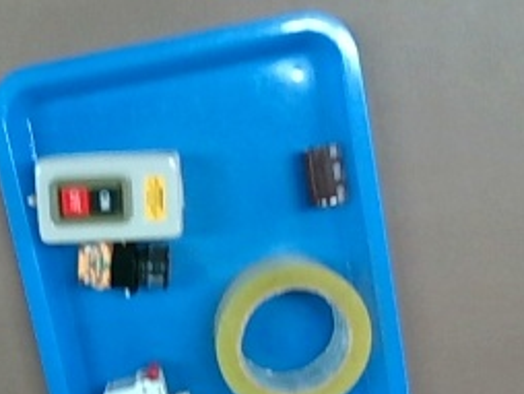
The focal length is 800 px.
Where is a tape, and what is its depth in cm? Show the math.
Pixel: (240, 353)
Opposite edges: (215, 336), (372, 336)
Size in the image = 372 - 215 = 157 px
Actual size ≈ 11.2 cm
Depth = focal length · actual size / size in the image = 800 · 11.2 / 157 = 57.1 cm
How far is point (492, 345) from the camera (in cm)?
61.6
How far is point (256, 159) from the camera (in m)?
0.581
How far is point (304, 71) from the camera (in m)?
0.566
